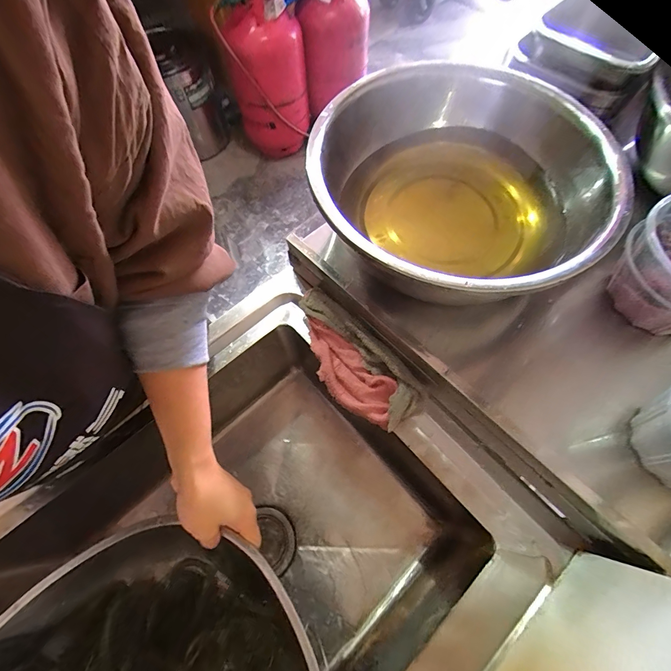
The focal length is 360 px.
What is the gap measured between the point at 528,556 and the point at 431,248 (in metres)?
0.43

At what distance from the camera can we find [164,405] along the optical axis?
325 mm

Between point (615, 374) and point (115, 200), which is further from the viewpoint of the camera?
point (615, 374)

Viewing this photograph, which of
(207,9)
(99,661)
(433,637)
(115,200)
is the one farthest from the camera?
(207,9)

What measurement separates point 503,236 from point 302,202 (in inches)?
48.13

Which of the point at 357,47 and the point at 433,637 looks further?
the point at 357,47

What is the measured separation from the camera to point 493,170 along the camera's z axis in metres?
0.55

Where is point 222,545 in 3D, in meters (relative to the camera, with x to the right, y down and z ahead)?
(-0.125, 0.233, 0.394)

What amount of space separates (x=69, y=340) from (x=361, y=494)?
52.3cm

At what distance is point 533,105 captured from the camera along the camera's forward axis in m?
0.50

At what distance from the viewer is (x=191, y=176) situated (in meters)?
0.27

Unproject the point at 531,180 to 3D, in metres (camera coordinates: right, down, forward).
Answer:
(0.280, -0.222, 0.509)

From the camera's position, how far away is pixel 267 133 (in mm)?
1671

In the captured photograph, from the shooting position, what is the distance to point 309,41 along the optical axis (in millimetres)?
1474

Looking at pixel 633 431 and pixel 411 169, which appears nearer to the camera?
pixel 633 431

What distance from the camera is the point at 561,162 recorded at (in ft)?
1.80

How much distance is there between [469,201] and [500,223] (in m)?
0.07

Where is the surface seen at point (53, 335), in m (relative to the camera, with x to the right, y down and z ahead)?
(-0.158, 0.000, 0.199)

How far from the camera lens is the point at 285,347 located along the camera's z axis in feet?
2.00

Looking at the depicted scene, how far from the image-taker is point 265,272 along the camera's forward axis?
1.48 meters

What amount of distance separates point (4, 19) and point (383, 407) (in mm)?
453

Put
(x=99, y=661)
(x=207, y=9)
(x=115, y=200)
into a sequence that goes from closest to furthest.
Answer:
(x=115, y=200)
(x=99, y=661)
(x=207, y=9)

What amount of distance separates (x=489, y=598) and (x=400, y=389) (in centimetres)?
24.8
